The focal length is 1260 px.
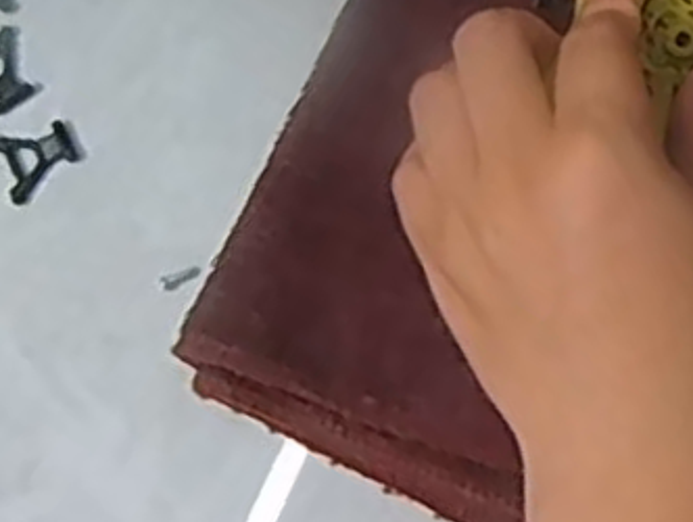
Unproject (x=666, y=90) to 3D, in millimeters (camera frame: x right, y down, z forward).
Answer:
(83, -44, 321)

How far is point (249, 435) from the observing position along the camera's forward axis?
1.099 ft

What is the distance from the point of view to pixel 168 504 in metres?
0.335

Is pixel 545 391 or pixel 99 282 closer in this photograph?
pixel 545 391

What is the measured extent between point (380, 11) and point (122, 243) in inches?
3.66

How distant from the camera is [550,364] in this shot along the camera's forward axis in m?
0.283

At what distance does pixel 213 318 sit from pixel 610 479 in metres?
0.108

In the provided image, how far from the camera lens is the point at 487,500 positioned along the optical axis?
32.1cm

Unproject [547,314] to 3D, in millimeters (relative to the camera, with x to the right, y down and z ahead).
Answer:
(45, 12, 281)

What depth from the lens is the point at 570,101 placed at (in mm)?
281

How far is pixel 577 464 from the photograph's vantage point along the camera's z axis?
0.282 metres

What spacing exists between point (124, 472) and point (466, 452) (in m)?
0.088

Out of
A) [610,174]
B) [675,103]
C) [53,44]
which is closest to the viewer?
[610,174]

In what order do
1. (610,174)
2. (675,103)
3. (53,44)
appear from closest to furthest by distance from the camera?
(610,174) → (675,103) → (53,44)

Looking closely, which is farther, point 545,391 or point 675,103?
point 675,103

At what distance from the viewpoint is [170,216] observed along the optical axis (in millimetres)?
346

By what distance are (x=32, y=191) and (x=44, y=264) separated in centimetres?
2.0

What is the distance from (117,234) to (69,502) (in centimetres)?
6.9

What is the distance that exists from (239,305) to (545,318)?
3.28 inches

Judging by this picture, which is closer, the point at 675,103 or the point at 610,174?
the point at 610,174

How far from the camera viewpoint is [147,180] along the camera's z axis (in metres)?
0.348

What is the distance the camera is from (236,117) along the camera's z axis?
0.349 m

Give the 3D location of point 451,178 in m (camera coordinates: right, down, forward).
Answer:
(0.025, -0.019, 0.293)
